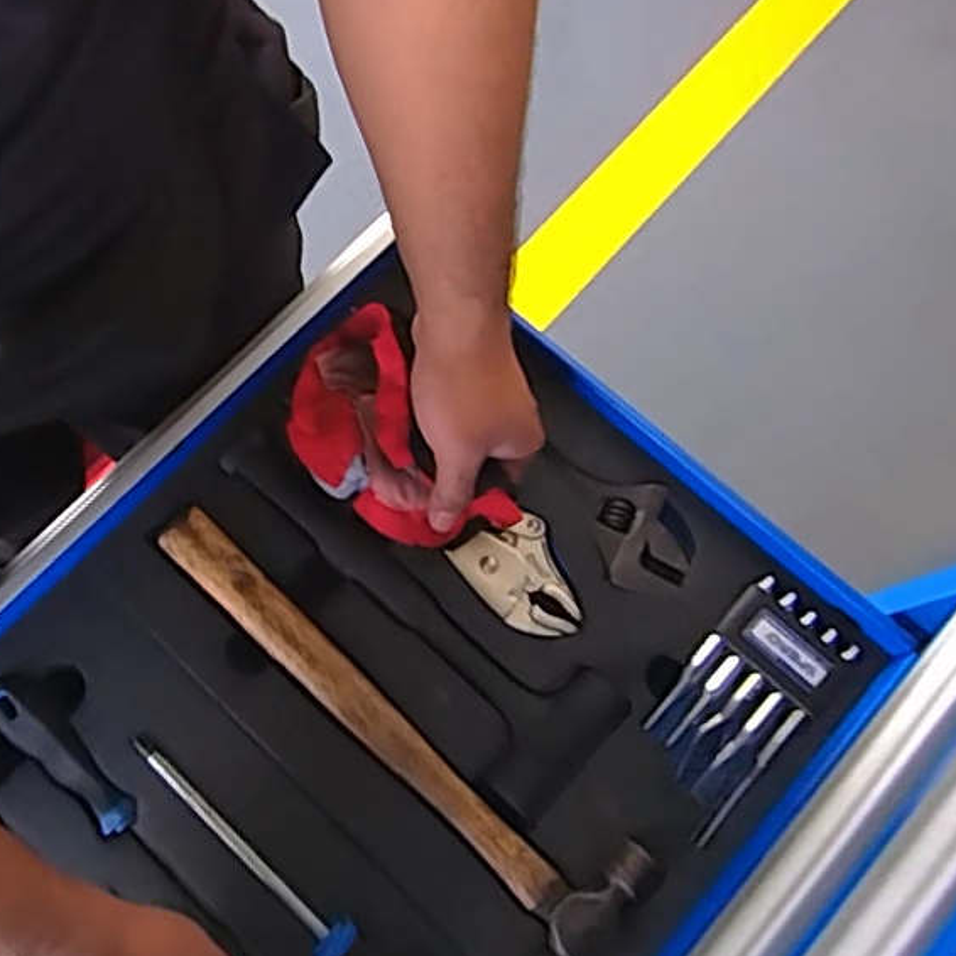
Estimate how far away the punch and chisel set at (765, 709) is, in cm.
54.5
